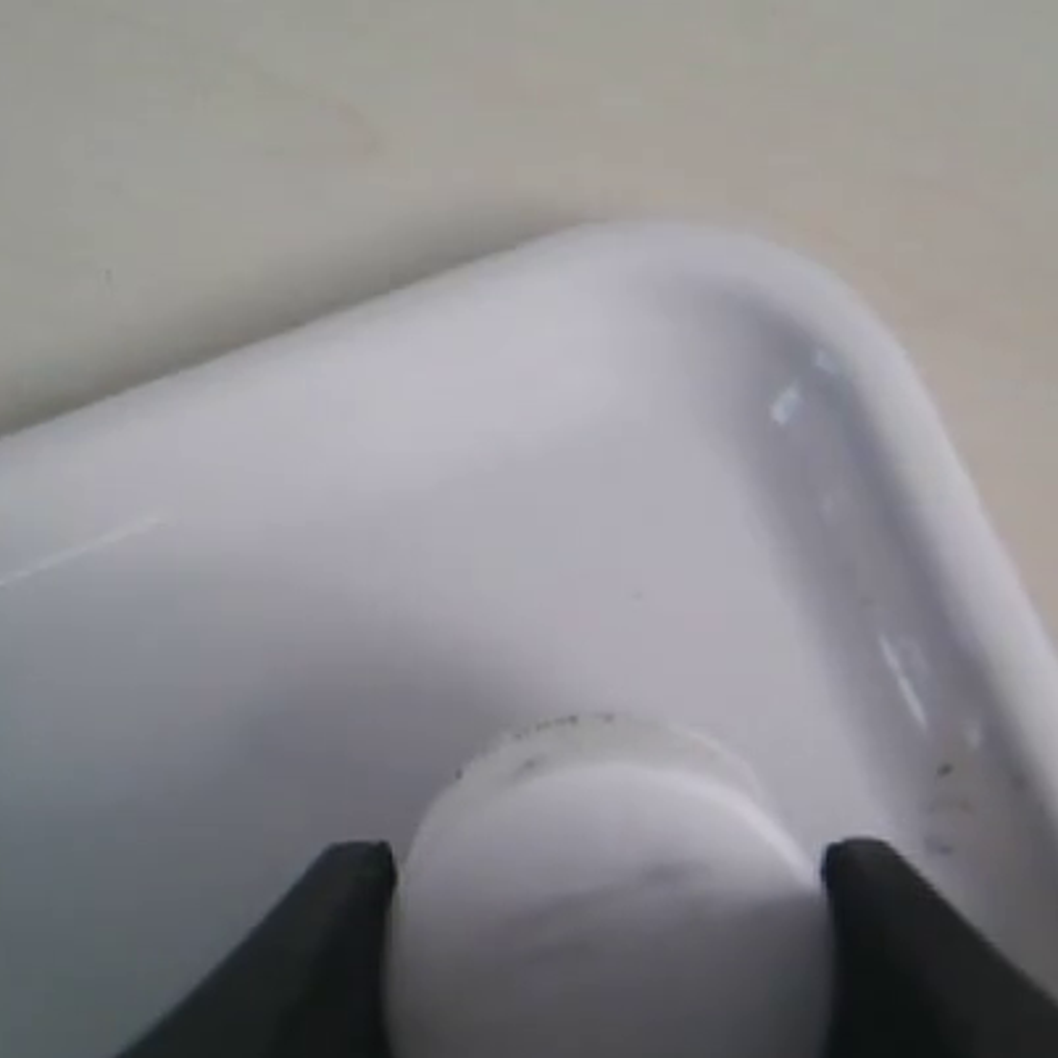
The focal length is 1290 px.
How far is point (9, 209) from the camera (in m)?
0.167
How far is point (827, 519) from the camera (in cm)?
14.4
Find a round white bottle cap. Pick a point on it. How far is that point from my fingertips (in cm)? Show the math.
Where the fingertips would meet: pixel (612, 945), depth ≈ 12.0 cm
Round white bottle cap: pixel (609, 985), depth ≈ 9.5 cm
Ahead = object depth - fingertip depth = 9.5 - 12.0 = -2.5 cm
Right of the fingertips ≈ -0.1 cm
Down from the fingertips ≈ -0.4 cm
Total distance = sqrt(ahead^2 + right^2 + down^2) = sqrt((-2.5)^2 + (-0.1)^2 + (-0.4)^2) = 2.5 cm
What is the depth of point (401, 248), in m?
0.160
